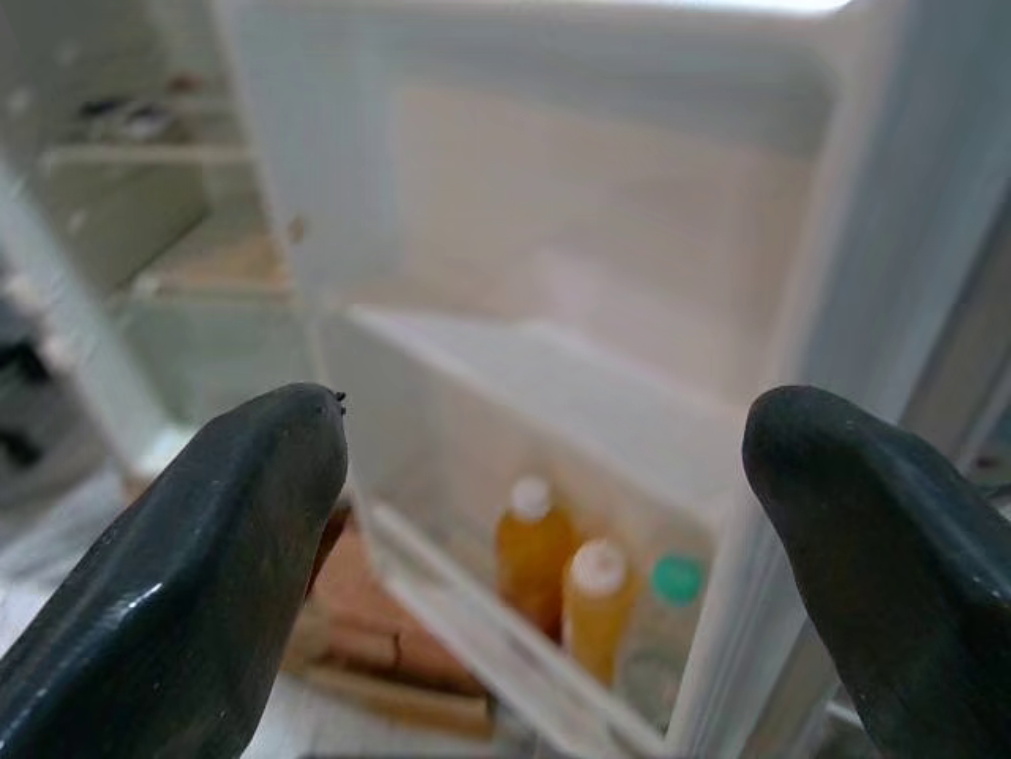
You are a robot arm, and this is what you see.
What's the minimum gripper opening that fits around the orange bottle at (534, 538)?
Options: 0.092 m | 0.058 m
0.058 m
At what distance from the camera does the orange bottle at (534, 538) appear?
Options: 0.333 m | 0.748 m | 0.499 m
0.499 m
